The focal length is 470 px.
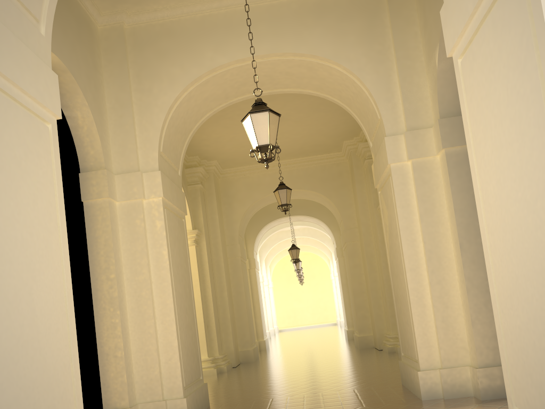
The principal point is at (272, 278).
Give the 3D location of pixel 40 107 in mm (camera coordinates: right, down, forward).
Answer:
(-2016, -1491, 4053)

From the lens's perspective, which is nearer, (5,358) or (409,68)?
(5,358)

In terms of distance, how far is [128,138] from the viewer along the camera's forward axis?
7.39m

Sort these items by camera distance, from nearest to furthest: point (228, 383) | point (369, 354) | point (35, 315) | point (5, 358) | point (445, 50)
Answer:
point (5, 358)
point (35, 315)
point (445, 50)
point (228, 383)
point (369, 354)

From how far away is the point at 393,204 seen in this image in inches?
287

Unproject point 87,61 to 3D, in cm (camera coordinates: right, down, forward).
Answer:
(-275, -323, 693)

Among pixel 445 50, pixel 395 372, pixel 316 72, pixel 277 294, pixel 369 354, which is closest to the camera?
pixel 445 50

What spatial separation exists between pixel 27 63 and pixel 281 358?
12888 millimetres

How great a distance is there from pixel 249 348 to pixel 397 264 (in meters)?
8.91

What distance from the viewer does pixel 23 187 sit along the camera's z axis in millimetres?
3640

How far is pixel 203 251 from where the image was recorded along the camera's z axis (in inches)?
557

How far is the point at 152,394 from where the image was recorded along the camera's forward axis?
280 inches

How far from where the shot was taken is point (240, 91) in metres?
8.48

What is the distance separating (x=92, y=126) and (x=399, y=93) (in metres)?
4.69

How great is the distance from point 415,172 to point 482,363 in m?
2.93

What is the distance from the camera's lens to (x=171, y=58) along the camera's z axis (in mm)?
7522

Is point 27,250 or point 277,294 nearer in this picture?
point 27,250

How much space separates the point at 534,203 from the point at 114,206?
5.97 metres

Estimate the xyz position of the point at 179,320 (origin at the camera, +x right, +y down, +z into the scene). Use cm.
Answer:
(-149, 67, 749)

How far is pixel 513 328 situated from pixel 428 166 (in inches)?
159

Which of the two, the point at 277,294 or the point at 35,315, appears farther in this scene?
the point at 277,294

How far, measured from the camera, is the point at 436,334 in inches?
273

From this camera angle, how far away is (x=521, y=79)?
9.68 feet
